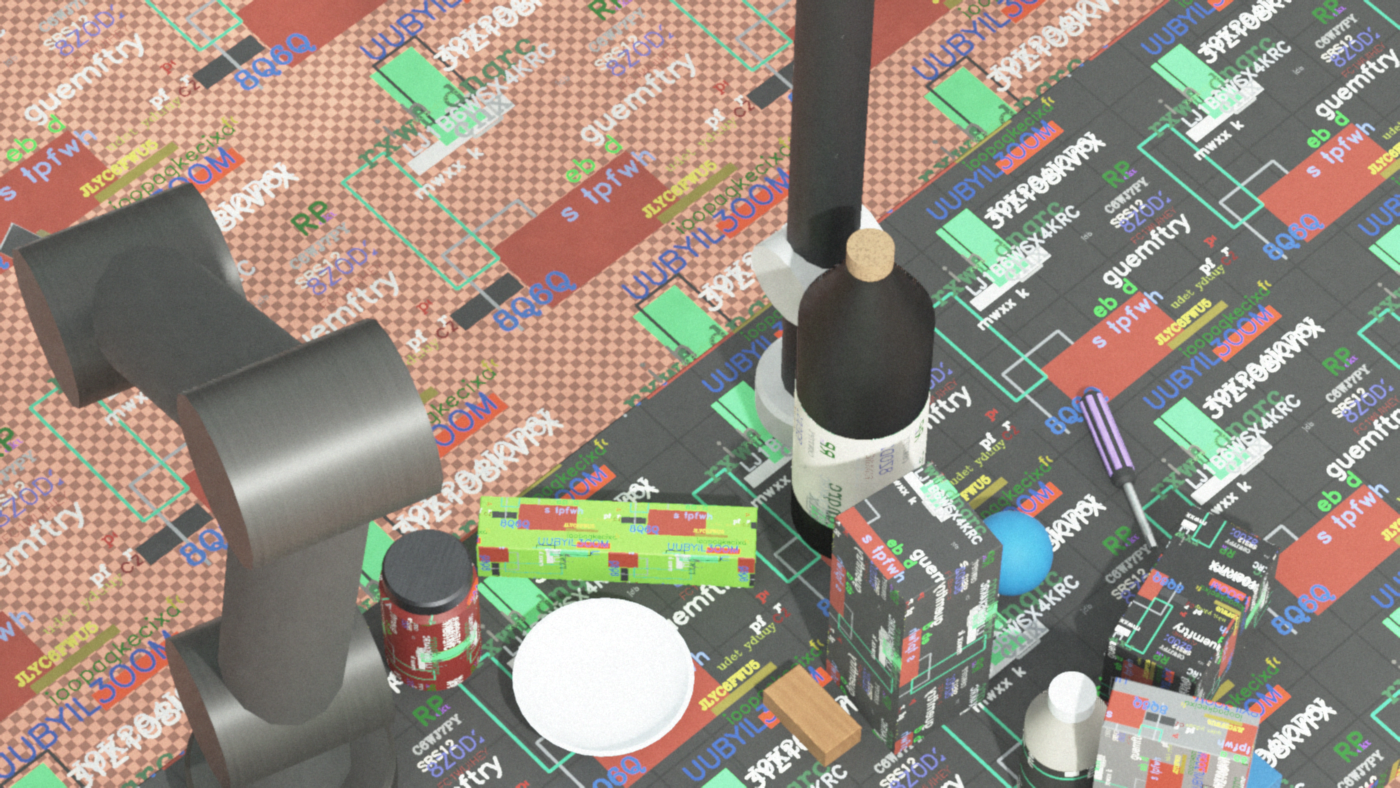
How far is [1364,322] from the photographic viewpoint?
3.511 meters

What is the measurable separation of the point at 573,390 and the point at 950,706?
1302mm

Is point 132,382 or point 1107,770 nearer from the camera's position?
point 132,382

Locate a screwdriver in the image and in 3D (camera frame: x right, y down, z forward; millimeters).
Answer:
(1114, 455), at (281, 42, 3431)

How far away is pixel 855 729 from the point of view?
3311 mm

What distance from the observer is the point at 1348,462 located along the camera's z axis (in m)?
3.449

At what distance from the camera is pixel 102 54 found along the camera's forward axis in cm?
477.7

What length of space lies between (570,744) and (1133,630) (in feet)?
1.229

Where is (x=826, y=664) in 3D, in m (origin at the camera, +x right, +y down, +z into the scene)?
(0.084, 0.179, 3.349)

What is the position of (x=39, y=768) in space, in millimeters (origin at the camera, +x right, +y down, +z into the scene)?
(-569, 323, 4360)

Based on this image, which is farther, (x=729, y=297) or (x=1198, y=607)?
(x=729, y=297)

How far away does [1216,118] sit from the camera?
11.831 ft

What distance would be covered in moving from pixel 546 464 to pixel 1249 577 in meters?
1.319

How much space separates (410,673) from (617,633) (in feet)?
0.465

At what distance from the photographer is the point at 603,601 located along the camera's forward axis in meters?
3.355

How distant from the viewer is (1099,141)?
3.595 meters

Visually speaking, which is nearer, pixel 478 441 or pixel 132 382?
pixel 132 382

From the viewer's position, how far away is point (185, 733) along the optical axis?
4380 millimetres

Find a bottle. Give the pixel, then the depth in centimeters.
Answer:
(858, 384), 321.8 centimeters
